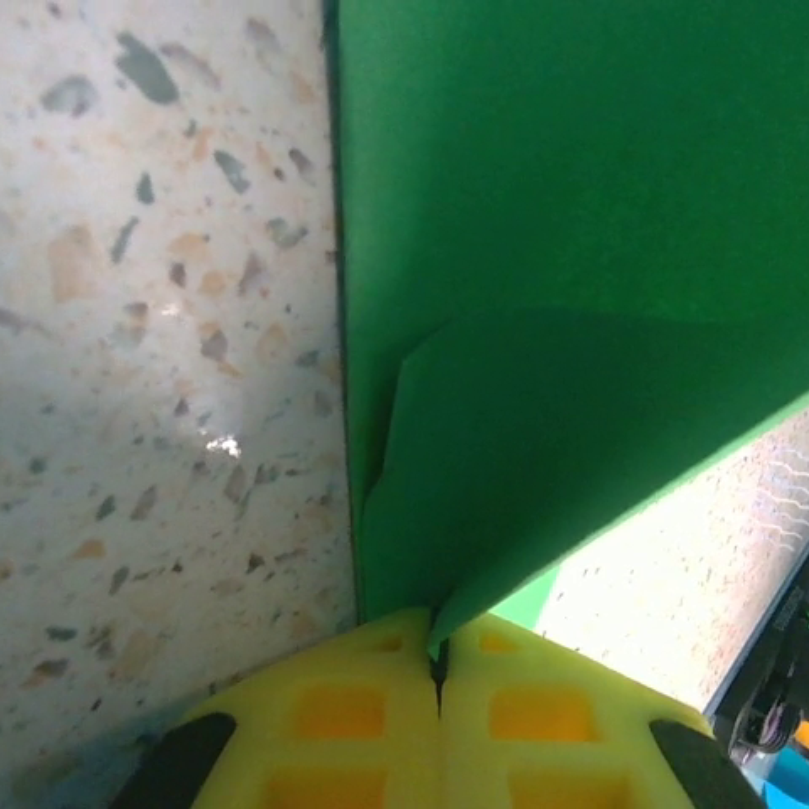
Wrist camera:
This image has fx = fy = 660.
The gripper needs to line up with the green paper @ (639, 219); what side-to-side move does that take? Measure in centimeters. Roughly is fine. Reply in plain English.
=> Laterally, the green paper @ (639, 219) lies away from the gripper tips by 2 centimetres right.
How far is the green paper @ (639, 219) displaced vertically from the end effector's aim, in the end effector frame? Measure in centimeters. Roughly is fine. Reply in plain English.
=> On the wrist cam picture, the green paper @ (639, 219) is away from where the fingers aim, vertically, by 6 centimetres up.
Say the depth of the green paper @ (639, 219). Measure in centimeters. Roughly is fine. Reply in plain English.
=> The green paper @ (639, 219) sits 6 centimetres from the camera.
